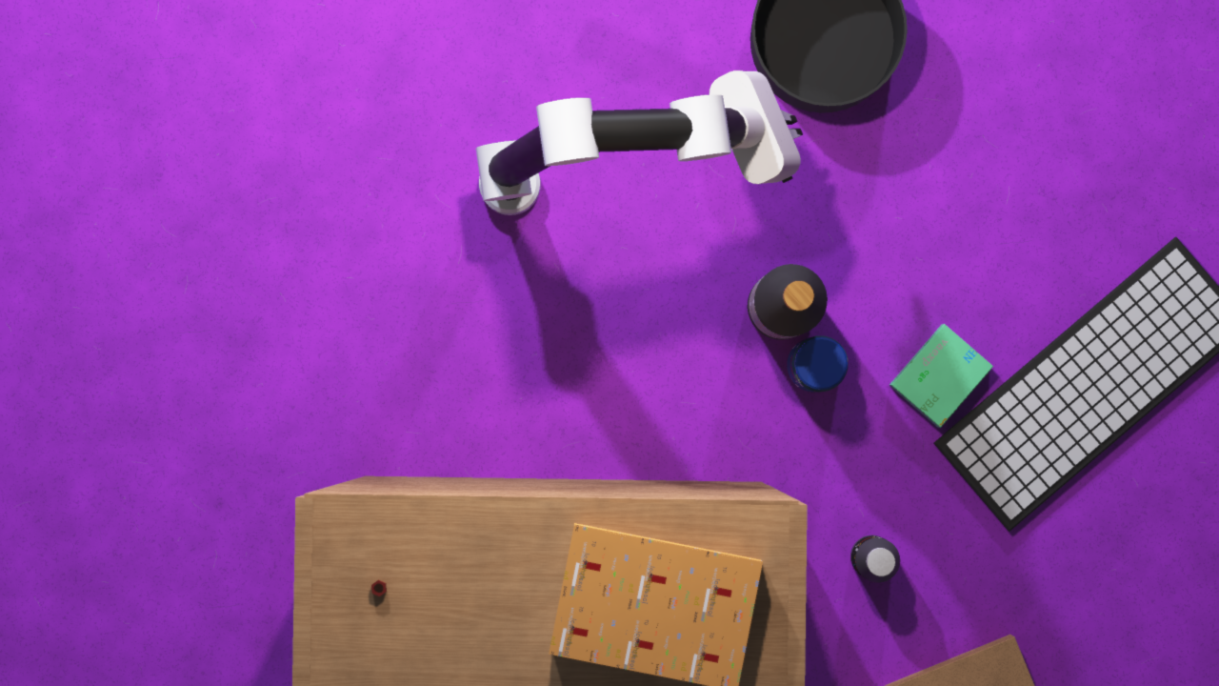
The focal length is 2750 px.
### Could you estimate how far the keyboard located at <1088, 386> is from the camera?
3.08 metres

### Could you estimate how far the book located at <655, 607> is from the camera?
2.46 metres

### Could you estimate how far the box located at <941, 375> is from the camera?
3.07 metres

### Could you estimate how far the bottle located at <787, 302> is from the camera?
2.80 metres

